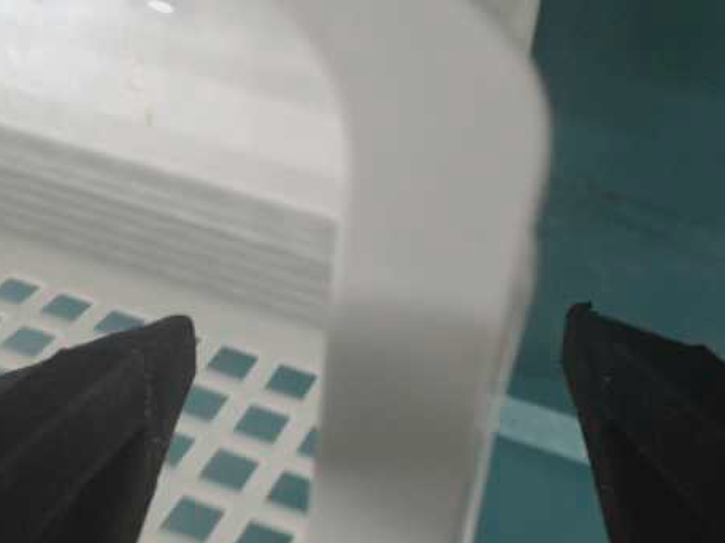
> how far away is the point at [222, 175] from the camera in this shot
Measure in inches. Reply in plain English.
The estimated depth of the point at [222, 175] from the camera is 9.5 inches.
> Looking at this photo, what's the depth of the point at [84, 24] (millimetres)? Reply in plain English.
In this image, the depth of the point at [84, 24] is roughly 234 millimetres.
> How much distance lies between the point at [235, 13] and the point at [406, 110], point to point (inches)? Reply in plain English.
The distance separating the point at [235, 13] and the point at [406, 110] is roughly 5.6 inches.
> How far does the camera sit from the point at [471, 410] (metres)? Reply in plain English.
Measured from the camera, the point at [471, 410] is 0.101 metres away.
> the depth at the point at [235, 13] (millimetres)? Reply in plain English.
From the viewpoint of this photo, the point at [235, 13] is 220 millimetres away.
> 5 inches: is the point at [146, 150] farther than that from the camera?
yes
